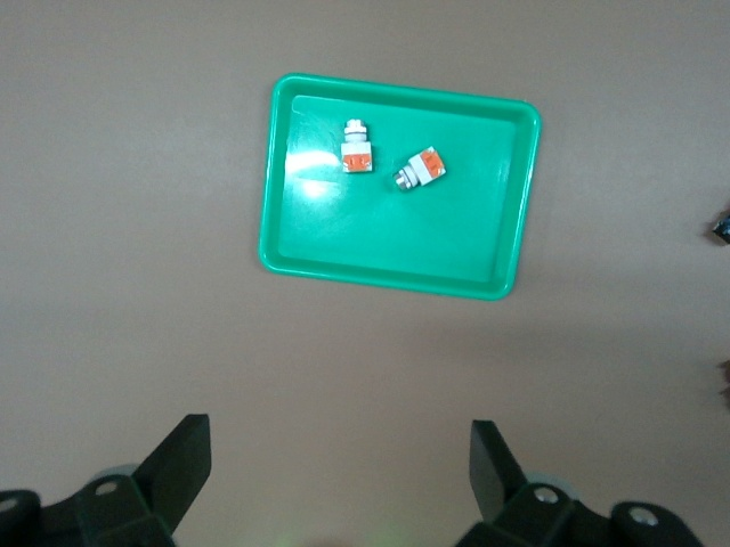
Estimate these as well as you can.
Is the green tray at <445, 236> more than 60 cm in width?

No.

